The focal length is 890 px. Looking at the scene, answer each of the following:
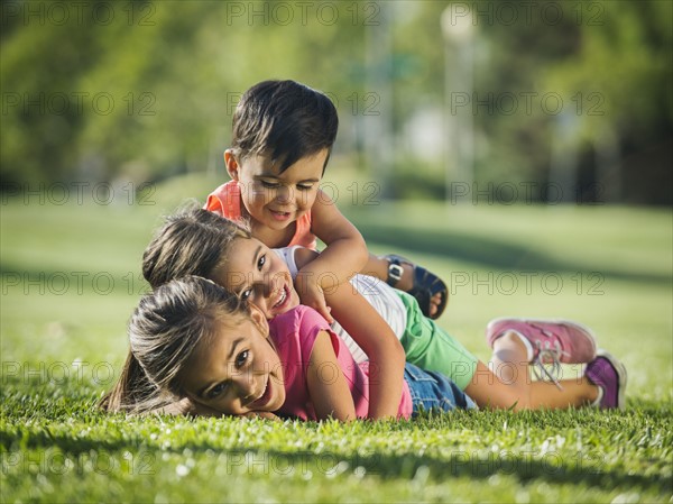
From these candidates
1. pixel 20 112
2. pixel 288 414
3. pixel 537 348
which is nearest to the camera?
pixel 288 414

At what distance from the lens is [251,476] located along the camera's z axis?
2.50m

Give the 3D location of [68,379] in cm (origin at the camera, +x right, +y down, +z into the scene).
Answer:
(-152, 73, 505)

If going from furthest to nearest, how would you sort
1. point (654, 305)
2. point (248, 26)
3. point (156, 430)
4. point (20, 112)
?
point (248, 26), point (20, 112), point (654, 305), point (156, 430)

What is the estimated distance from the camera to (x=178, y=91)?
28.8 meters

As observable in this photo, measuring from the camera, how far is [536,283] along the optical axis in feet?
58.6

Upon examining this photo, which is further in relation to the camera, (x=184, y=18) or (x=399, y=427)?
(x=184, y=18)

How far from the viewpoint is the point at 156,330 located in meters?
3.40

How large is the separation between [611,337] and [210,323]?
7.13 meters

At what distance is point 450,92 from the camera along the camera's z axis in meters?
41.3

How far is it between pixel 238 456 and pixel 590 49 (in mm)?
35146

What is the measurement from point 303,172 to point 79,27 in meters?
26.8

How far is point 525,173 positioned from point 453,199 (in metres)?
8.48

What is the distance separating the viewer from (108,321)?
11258 millimetres

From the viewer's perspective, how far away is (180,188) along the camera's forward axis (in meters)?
29.5

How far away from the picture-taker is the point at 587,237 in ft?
73.3

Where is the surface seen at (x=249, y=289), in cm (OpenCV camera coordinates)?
(-36, 15, 364)

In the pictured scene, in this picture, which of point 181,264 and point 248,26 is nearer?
point 181,264

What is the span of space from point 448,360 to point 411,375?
31 cm

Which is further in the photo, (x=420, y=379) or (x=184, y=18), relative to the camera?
(x=184, y=18)

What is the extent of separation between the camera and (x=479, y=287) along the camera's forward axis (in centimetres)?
1723

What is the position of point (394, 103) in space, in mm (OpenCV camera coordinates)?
(3040, -7792, 46719)

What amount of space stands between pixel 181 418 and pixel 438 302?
6.10 ft
